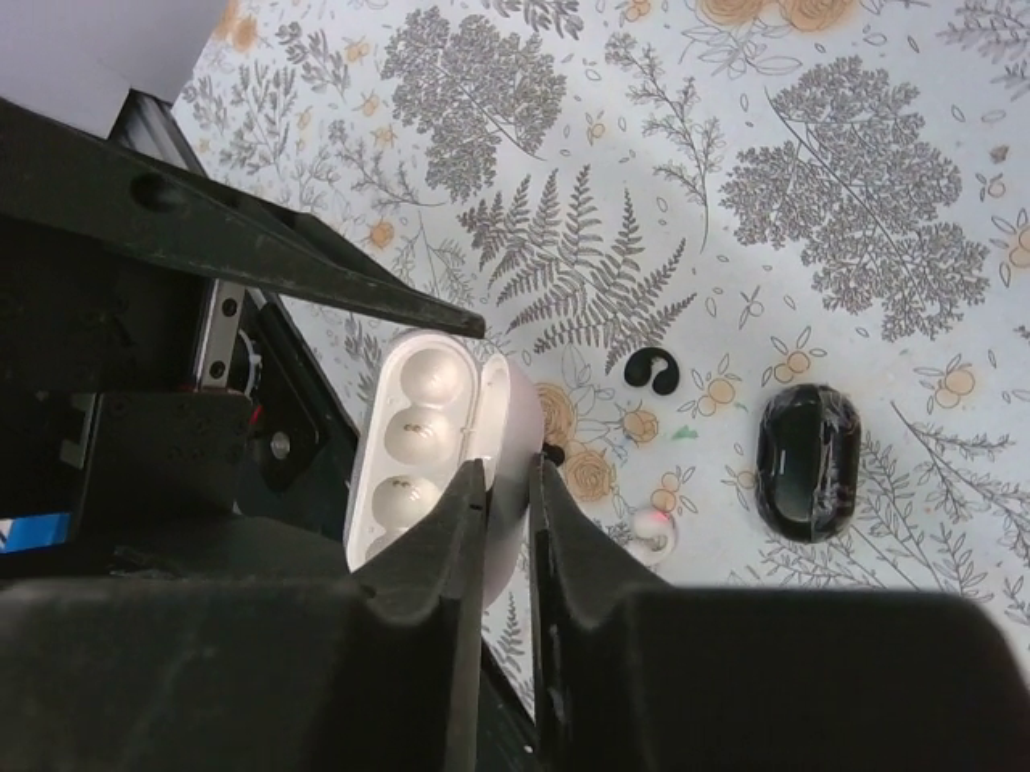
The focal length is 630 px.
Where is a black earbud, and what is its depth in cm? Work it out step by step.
Position in the image: (638, 370)
Edges: (629, 360), (677, 378)
Size in the image = sqrt((677 - 629)**2 + (378 - 360)**2) = 51 px
Real size ~ 2.5 cm
Depth = focal length * real size / size in the image = 630 * 2.5 / 51 = 30.9 cm
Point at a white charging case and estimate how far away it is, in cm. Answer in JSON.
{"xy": [441, 414], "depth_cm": 15.6}
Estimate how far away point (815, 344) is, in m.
0.281
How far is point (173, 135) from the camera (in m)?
0.570
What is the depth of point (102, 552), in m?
0.152
